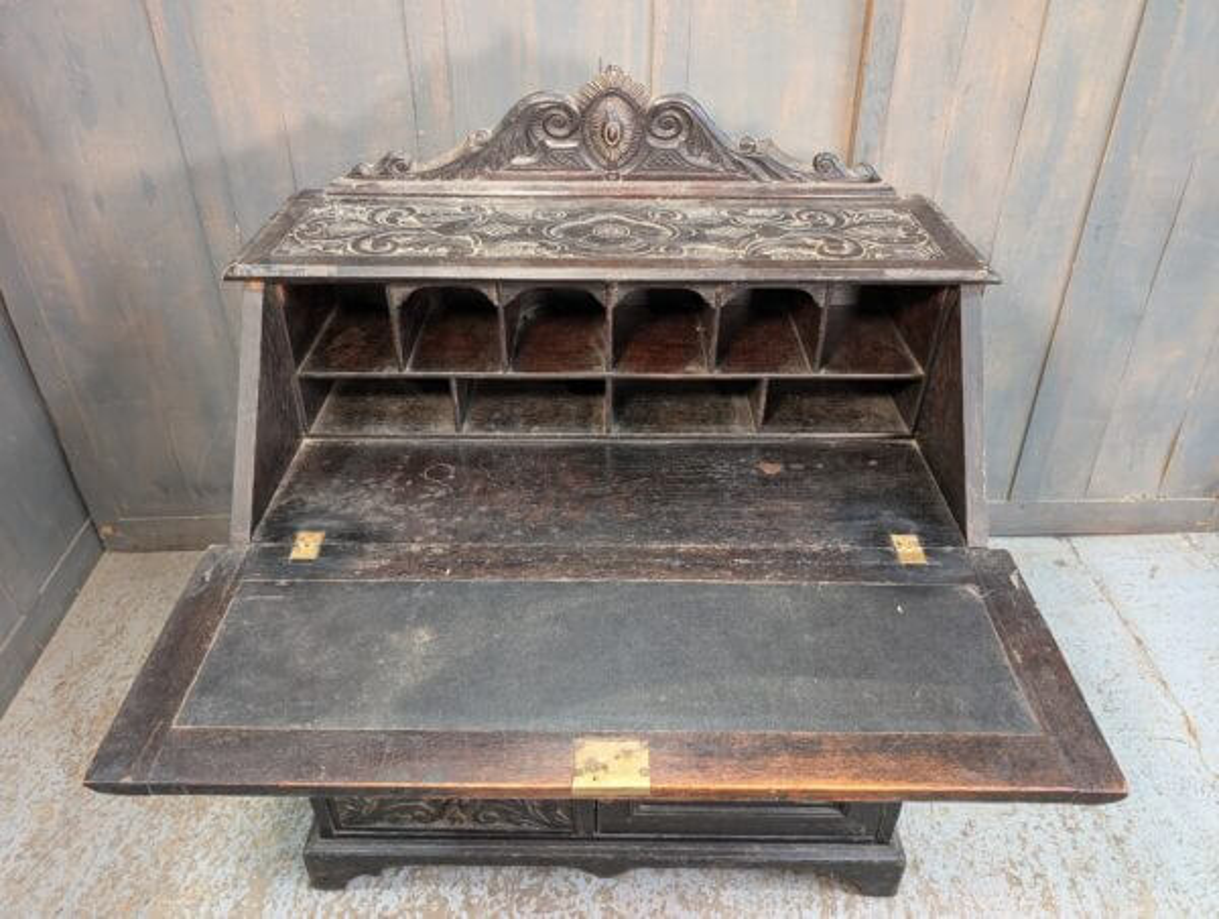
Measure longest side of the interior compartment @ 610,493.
Around 0.77 m long.

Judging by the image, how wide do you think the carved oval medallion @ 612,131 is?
The carved oval medallion @ 612,131: about 0.07 m.

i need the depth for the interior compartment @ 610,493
Somewhere near 1.34 m.

